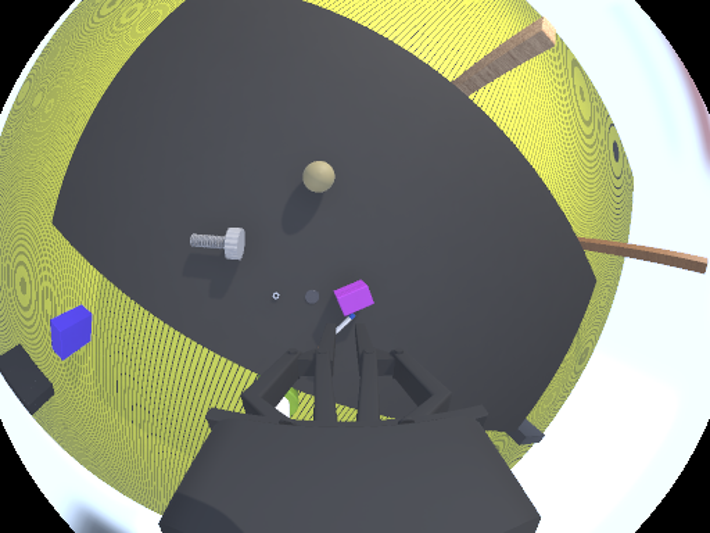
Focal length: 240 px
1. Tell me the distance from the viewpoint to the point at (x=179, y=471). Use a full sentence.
The z-distance from the camera to the point at (x=179, y=471) is 119.8 centimeters.
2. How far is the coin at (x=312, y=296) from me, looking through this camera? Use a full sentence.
The camera's distance to the coin at (x=312, y=296) comes out to 39.2 centimeters.
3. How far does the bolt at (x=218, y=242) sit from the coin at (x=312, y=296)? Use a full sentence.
Measured in 3D, the distance from the coin at (x=312, y=296) to the bolt at (x=218, y=242) is 17.5 centimeters.
